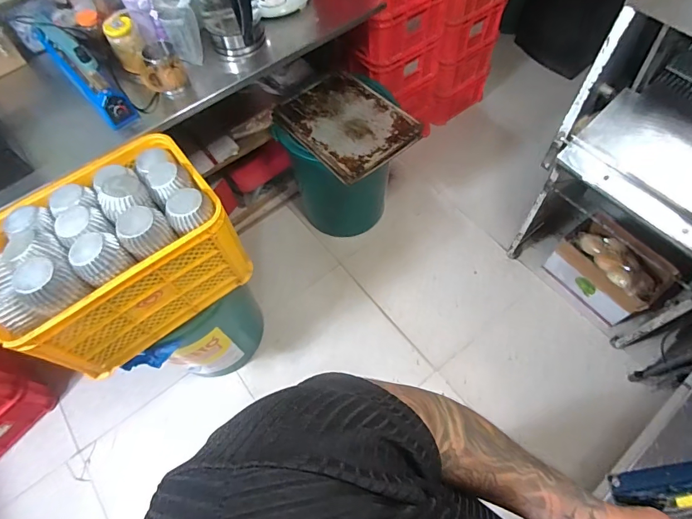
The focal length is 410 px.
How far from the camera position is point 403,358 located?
1.51 metres

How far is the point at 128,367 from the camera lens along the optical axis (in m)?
1.12

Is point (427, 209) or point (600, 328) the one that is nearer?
point (600, 328)

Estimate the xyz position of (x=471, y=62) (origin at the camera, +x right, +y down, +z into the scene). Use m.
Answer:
(0.544, -0.860, 1.765)

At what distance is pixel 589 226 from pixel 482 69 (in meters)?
0.87

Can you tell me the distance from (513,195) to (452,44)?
2.418ft

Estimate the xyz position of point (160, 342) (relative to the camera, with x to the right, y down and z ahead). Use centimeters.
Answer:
(-49.3, 22.2, 107.9)

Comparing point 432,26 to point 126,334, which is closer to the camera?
point 126,334

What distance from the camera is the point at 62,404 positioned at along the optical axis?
4.872ft

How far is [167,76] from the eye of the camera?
1013mm

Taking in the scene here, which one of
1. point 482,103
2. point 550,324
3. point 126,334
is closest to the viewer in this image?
point 126,334

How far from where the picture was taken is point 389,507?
0.18 metres

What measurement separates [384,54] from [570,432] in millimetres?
1428

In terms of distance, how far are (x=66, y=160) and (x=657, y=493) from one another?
54.78 inches

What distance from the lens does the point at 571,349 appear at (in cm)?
144.8

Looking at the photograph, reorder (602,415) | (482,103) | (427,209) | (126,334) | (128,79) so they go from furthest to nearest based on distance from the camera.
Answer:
(482,103) > (427,209) > (602,415) > (128,79) > (126,334)

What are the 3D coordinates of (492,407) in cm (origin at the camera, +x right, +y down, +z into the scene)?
(50.2, 50.5, 138.6)

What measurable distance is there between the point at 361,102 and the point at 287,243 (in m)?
0.65

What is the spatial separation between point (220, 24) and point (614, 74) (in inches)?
39.58

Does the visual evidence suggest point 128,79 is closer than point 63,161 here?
No

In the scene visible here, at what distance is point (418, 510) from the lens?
194 millimetres

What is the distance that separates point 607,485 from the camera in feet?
2.28

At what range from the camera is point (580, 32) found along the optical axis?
1.85 metres
